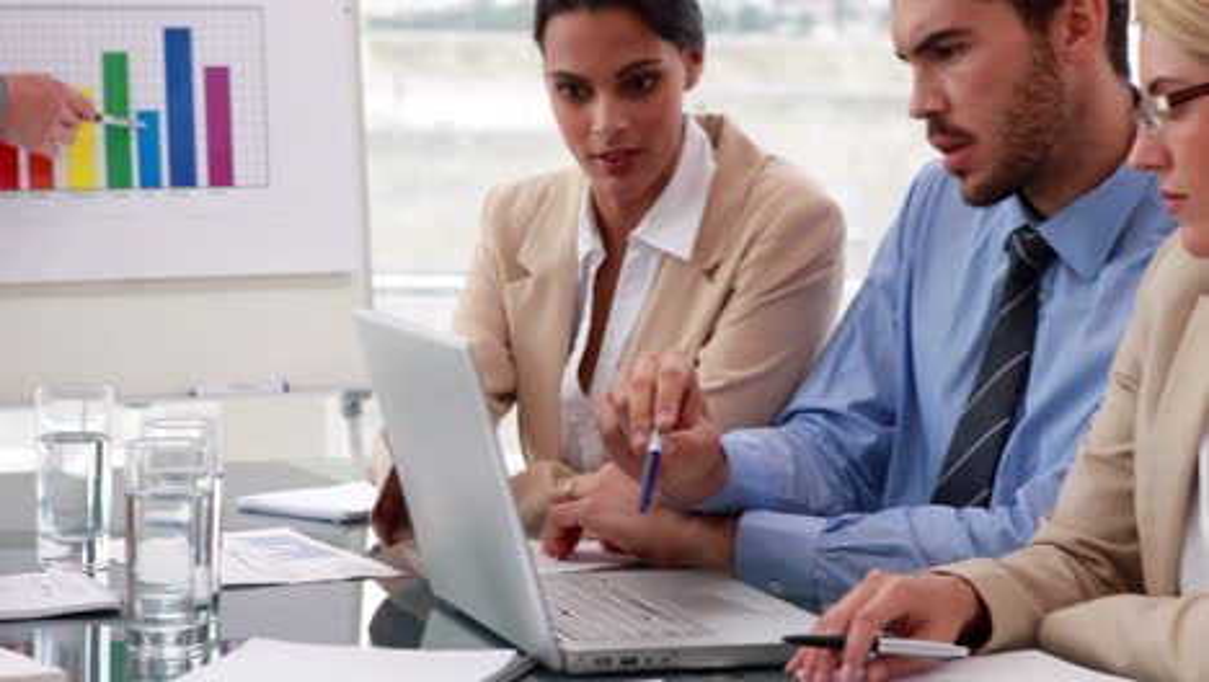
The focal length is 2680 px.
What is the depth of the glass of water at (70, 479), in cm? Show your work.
Edge pixels: (75, 385), (75, 569)
Real size ≈ 16.3 cm
Size in pixels = 569 − 385 = 184 px
Distance from the camera = focal length × real size ÷ size in pixels = 2680 × 16.3 ÷ 184 = 237.4 cm
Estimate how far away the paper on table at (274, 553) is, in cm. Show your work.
Edge pixels: (111, 542), (399, 573)
Real size ≈ 24.7 cm
Size in pixels = √((399 − 111)² + (573 − 542)²) = 290 px
Distance from the camera = focal length × real size ÷ size in pixels = 2680 × 24.7 ÷ 290 = 228.3 cm
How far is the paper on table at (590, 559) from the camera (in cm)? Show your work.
Edge pixels: (534, 563), (637, 561)
Real size ≈ 8.7 cm
Size in pixels = √((637 − 534)² + (563 − 561)²) = 103 px
Distance from the camera = focal length × real size ÷ size in pixels = 2680 × 8.7 ÷ 103 = 226.4 cm
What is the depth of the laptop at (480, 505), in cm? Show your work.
Edge pixels: (359, 318), (792, 651)
Real size ≈ 40.4 cm
Size in pixels = √((792 − 359)² + (651 − 318)²) = 546 px
Distance from the camera = focal length × real size ÷ size in pixels = 2680 × 40.4 ÷ 546 = 198.3 cm
